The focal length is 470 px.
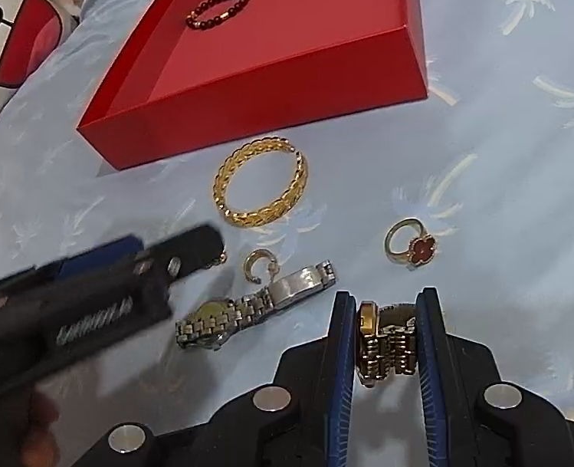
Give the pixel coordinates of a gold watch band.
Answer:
[385, 350]

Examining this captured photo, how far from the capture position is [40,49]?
2.167 feet

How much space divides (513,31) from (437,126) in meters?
0.09

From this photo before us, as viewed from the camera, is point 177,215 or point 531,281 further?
point 177,215

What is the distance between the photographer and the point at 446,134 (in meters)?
0.23

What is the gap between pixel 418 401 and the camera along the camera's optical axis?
0.17 meters

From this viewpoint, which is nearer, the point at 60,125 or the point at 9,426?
the point at 9,426

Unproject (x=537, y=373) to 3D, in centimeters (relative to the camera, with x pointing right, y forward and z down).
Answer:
(9.0, 15.3, 5.4)

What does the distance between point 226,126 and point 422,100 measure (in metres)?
0.12

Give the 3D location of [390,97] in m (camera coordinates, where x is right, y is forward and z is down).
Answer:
(0.057, 0.254, -0.076)

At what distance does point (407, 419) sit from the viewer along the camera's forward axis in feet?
0.55

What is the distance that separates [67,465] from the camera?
0.755ft

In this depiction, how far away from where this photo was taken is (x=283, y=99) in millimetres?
267

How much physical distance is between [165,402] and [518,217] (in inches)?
7.47

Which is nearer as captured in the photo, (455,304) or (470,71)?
(455,304)

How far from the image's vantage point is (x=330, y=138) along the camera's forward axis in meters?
0.27

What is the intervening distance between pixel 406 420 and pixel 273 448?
0.11m

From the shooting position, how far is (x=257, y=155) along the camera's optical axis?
287 mm
